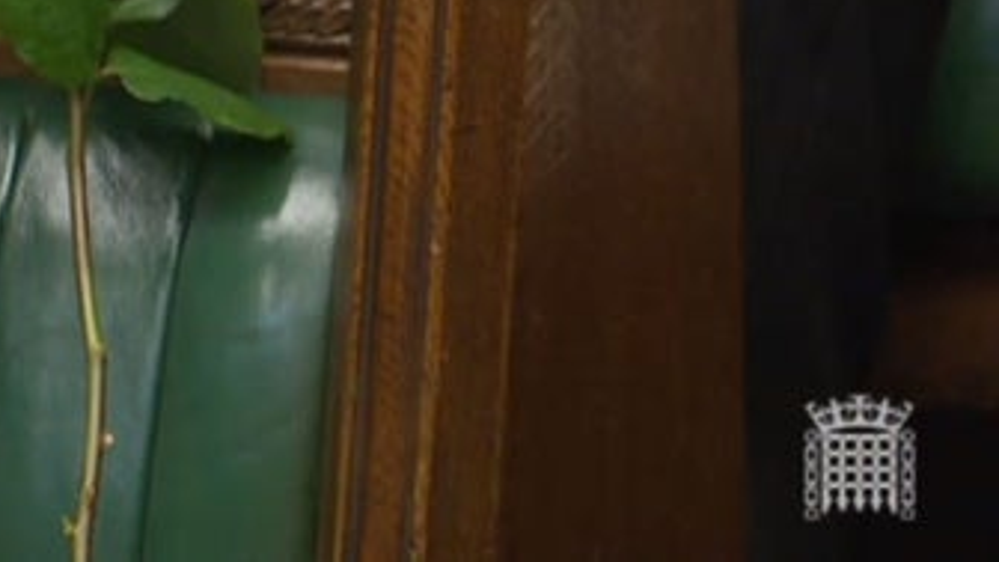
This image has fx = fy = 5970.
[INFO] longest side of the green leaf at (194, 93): 0.06 m
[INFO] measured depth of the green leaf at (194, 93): 1.67 m
